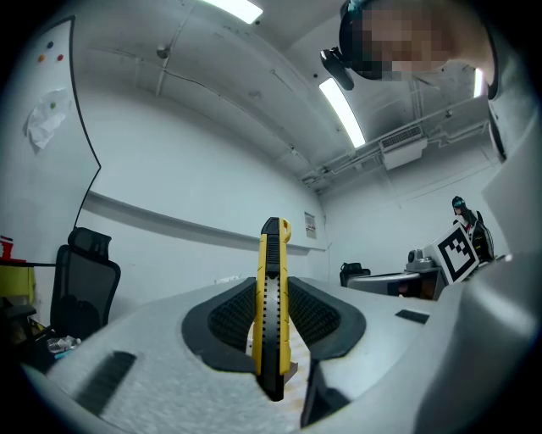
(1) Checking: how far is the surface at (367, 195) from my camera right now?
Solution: Around 94.1 in.
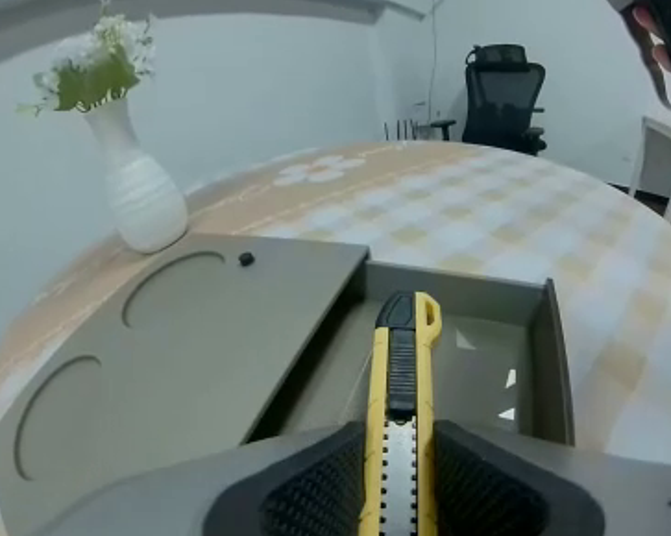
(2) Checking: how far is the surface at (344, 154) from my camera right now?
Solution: Around 23.2 in.
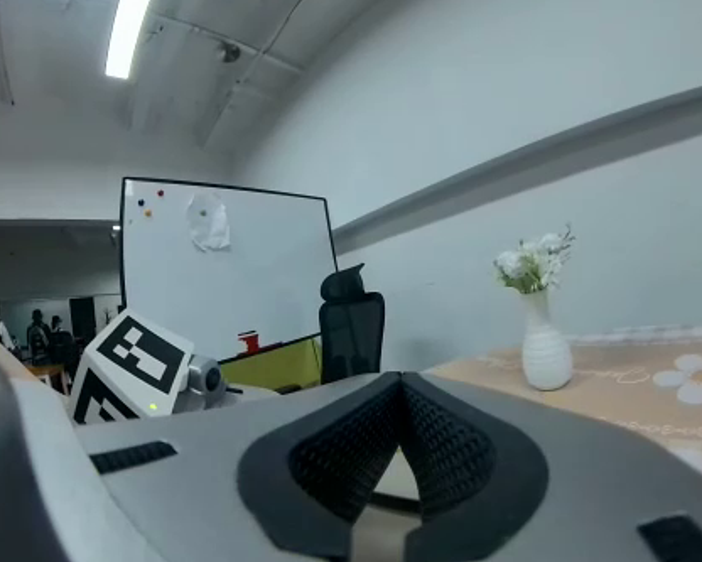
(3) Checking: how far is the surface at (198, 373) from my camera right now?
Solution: Around 6.9 in.
